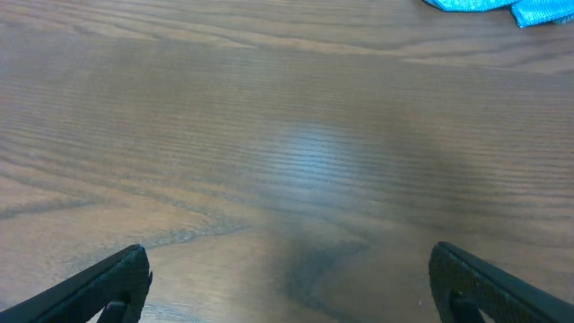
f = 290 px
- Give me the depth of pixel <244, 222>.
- 0.196m
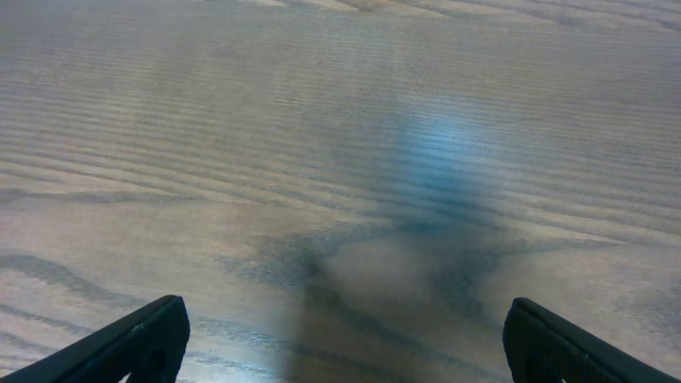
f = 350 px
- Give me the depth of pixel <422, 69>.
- 0.259m
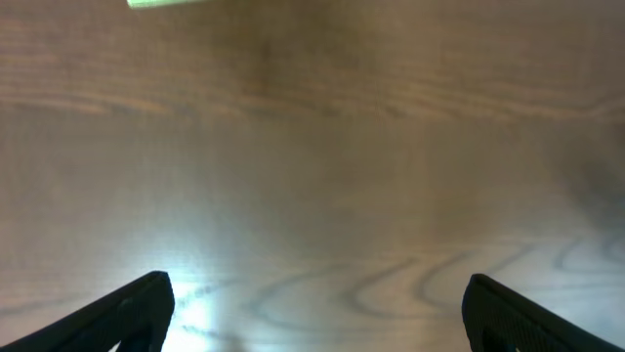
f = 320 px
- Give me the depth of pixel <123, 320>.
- 0.073m
